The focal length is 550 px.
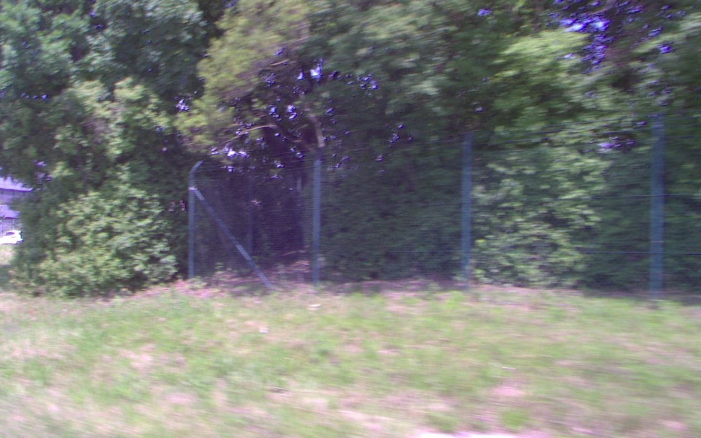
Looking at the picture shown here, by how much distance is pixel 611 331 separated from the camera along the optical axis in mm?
6826

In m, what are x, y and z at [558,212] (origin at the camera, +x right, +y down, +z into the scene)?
(3.58, -0.08, 10.11)

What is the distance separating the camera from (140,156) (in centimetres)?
1096

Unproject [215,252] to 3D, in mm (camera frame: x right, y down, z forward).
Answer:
(-3347, 798, 13266)

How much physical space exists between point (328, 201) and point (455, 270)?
2786mm

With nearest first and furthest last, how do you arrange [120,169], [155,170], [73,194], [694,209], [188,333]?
1. [188,333]
2. [694,209]
3. [73,194]
4. [155,170]
5. [120,169]

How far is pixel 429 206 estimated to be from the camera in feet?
34.1

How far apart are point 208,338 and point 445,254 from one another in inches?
232

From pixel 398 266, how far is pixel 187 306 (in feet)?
13.8

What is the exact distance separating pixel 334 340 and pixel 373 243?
13.7 feet

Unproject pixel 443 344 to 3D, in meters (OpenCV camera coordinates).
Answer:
(1.11, 1.46, 6.78)

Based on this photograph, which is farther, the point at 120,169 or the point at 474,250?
the point at 120,169

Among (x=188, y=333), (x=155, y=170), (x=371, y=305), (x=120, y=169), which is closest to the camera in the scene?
(x=188, y=333)

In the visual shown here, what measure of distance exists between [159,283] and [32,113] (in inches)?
159

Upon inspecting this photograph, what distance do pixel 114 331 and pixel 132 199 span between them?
163 inches

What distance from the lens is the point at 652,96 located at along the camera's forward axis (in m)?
8.74

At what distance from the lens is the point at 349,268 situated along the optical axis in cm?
1109

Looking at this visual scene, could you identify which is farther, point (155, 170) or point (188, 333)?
point (155, 170)

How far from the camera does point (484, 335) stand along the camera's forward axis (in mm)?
6925

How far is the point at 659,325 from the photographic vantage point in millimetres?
6878

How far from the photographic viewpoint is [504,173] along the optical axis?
9.71m

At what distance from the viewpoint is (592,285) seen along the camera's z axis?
964cm

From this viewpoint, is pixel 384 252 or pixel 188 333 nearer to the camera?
pixel 188 333
